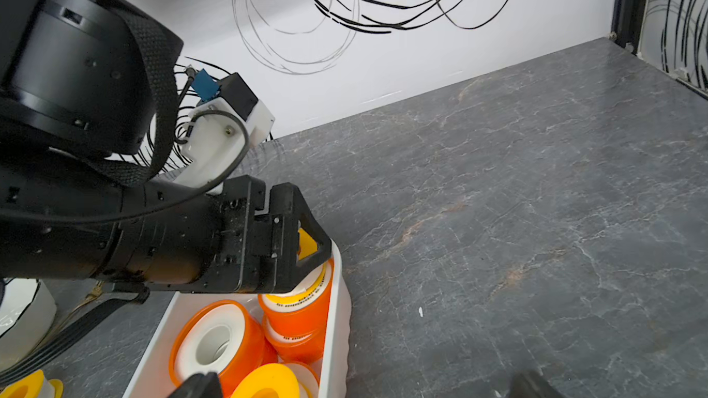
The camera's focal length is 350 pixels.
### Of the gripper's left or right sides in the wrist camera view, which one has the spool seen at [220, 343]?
left

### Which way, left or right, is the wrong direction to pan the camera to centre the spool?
right

